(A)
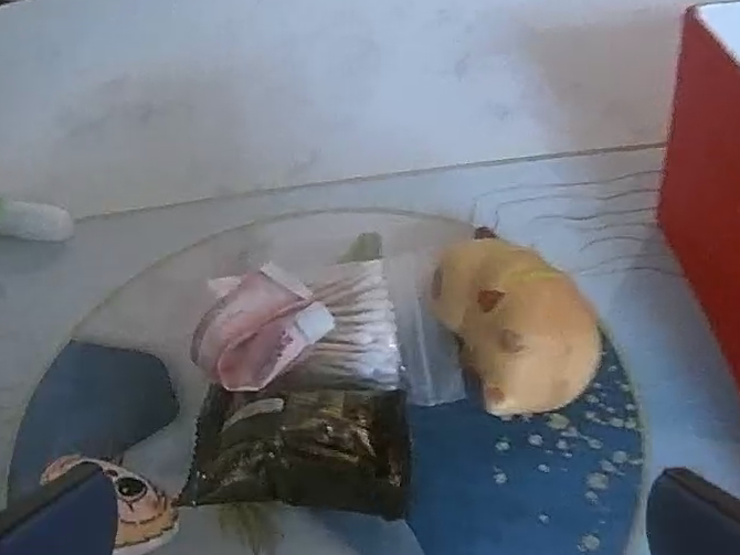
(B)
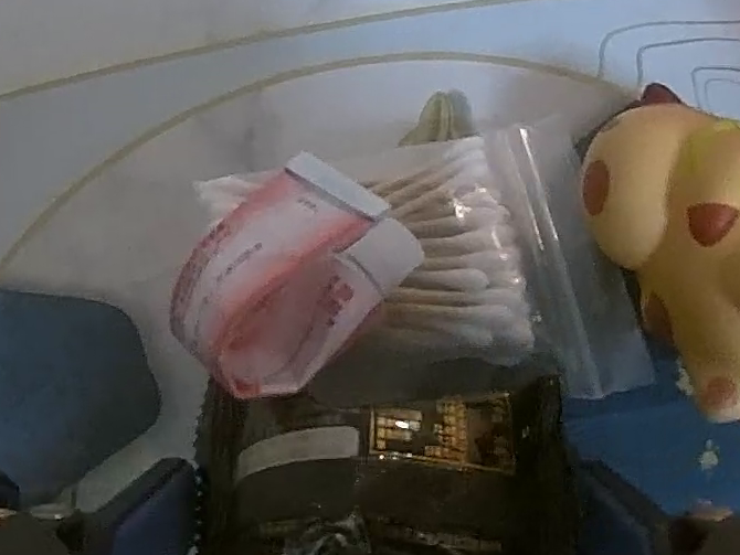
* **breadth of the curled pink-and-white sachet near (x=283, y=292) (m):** 0.044
